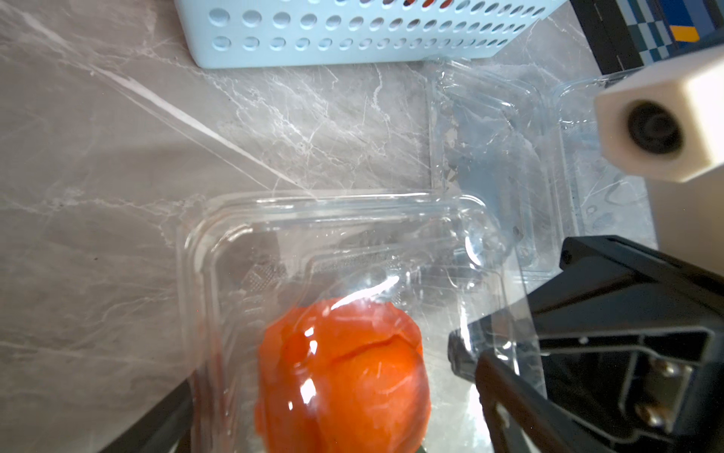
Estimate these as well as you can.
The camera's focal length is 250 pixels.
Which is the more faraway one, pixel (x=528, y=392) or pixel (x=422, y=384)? pixel (x=422, y=384)
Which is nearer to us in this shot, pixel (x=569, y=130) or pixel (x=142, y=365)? pixel (x=142, y=365)
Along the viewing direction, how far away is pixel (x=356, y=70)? 7.5 inches
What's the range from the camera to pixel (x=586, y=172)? 11.5 inches
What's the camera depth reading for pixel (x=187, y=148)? 5.4 inches
